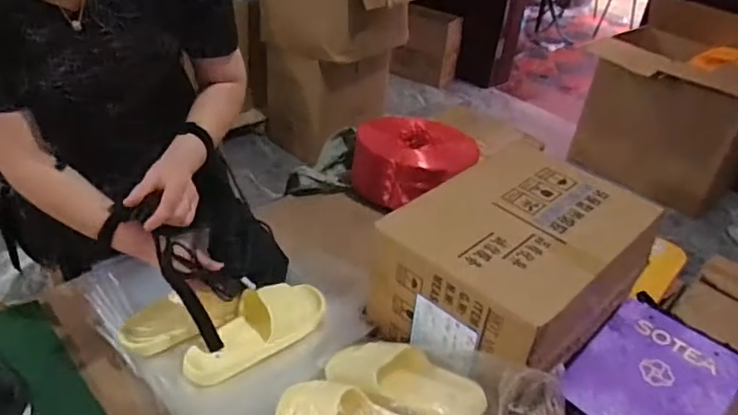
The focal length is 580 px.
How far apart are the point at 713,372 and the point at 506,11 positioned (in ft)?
7.148

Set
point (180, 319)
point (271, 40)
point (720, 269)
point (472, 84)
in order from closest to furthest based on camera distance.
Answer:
1. point (180, 319)
2. point (720, 269)
3. point (271, 40)
4. point (472, 84)

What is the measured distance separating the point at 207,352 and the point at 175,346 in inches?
2.11

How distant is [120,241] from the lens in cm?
83.6

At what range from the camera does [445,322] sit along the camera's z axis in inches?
31.34

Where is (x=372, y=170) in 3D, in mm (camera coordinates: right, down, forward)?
(7, -78, 1206)

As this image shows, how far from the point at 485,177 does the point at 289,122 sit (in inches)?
59.31

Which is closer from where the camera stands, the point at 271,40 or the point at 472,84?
the point at 271,40

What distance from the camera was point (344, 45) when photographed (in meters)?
2.083

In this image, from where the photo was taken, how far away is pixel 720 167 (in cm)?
198.4

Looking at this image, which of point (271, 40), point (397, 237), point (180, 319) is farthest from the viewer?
point (271, 40)

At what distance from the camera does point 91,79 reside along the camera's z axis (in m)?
0.816

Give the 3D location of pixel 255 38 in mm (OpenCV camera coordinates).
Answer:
(-450, -672, 2291)

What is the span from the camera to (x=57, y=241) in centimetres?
102.5

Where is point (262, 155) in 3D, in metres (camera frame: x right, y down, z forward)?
(-0.440, -0.214, 2.366)

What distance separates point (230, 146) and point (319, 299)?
5.217ft

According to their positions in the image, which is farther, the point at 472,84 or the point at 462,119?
the point at 472,84

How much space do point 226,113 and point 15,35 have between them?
0.306m

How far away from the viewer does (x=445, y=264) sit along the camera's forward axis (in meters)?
0.774

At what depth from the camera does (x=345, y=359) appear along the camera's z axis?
843mm

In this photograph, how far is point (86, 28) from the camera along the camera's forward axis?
0.773m

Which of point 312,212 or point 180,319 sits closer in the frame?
point 180,319

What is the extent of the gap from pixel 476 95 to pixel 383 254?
2180 millimetres
